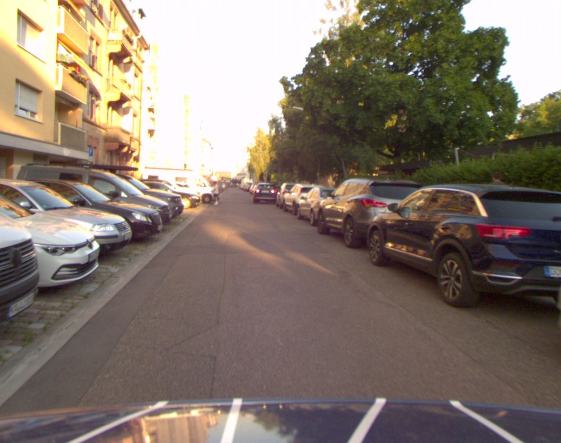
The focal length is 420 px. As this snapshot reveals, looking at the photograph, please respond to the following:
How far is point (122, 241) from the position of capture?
7.82 meters

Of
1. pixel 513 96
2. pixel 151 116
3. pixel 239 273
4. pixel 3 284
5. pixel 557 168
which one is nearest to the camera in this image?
pixel 3 284

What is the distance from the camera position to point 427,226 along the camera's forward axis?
6317mm

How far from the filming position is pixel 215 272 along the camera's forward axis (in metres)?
7.80

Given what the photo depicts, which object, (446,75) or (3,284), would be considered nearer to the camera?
(3,284)

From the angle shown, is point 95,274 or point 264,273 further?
point 264,273

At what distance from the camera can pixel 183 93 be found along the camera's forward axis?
5511cm

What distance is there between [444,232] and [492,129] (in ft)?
46.0

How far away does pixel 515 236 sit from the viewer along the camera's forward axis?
16.2ft

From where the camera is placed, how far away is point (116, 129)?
2729cm

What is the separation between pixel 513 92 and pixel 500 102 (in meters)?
1.60

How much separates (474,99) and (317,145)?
56.1ft

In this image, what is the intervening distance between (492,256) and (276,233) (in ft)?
29.6

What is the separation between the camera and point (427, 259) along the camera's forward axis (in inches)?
238

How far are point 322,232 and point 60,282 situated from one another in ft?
27.7

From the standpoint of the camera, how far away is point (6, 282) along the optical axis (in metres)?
3.72

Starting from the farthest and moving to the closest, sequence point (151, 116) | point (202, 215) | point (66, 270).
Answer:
point (151, 116) → point (202, 215) → point (66, 270)

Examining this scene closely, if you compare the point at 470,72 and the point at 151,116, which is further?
the point at 151,116

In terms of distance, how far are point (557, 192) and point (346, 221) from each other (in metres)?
5.30

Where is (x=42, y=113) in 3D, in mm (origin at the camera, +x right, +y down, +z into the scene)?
(-10649, -4804, 17562)

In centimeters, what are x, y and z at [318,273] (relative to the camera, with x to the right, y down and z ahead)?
(65, 92, 792)

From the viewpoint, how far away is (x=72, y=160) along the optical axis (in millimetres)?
22246

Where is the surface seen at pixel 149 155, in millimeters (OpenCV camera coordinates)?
(-12472, -6239, 38407)
